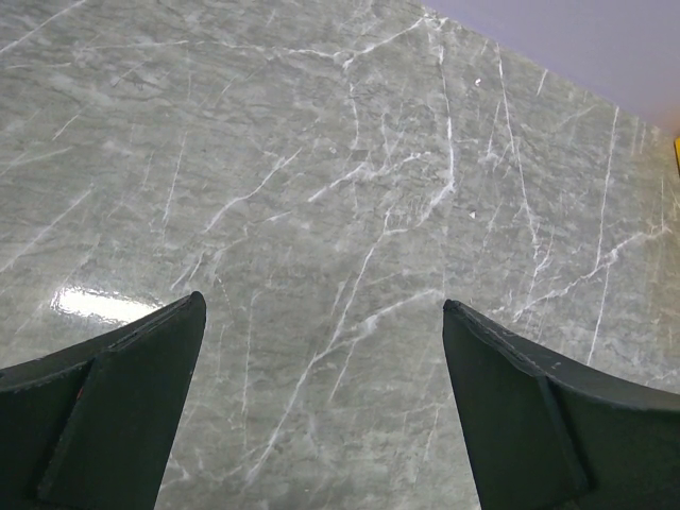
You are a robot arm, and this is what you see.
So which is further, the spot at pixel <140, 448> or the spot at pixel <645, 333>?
spot at pixel <645, 333>
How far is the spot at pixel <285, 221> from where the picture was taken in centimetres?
38.9
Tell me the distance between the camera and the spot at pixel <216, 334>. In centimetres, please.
33.8
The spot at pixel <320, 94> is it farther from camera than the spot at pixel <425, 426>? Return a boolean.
True
